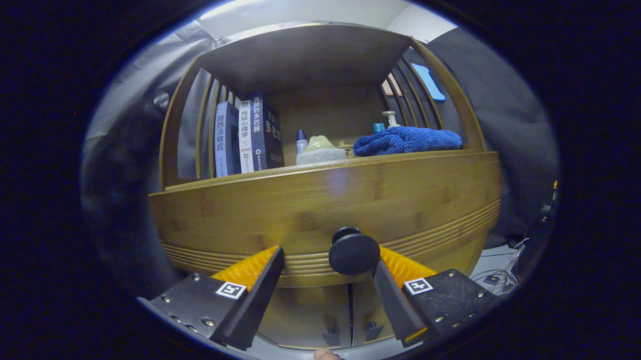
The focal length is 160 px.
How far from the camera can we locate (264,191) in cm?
14.8

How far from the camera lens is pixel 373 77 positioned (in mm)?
445

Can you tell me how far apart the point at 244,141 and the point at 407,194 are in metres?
0.376

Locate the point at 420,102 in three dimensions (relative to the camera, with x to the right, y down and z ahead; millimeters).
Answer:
(247, -248, 314)

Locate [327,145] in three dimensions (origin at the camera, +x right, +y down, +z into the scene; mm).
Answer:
(4, -65, 221)

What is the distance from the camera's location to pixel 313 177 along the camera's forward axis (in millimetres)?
149

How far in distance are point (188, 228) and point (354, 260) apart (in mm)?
194

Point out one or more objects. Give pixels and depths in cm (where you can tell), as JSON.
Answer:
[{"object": "drawer knob", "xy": [353, 253]}, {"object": "bamboo cabinet", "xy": [320, 199], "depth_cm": 15.0}, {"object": "pale soap dish", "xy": [320, 149], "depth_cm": 21.3}, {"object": "small bottle", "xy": [301, 141], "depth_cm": 42.2}, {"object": "folded blue towel", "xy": [406, 139], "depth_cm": 19.9}, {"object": "pump bottle", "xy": [390, 118], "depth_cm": 43.9}]

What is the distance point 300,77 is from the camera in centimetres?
42.7

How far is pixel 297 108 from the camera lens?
1.697ft

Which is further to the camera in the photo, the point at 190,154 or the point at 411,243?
the point at 190,154

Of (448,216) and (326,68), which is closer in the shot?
(448,216)

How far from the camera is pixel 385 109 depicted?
0.513m

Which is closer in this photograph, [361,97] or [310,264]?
[310,264]

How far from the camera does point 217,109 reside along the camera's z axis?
0.322 m

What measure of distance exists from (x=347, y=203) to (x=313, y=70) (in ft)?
1.666

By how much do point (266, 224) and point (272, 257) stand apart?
0.130 feet

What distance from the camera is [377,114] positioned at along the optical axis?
52.3 centimetres
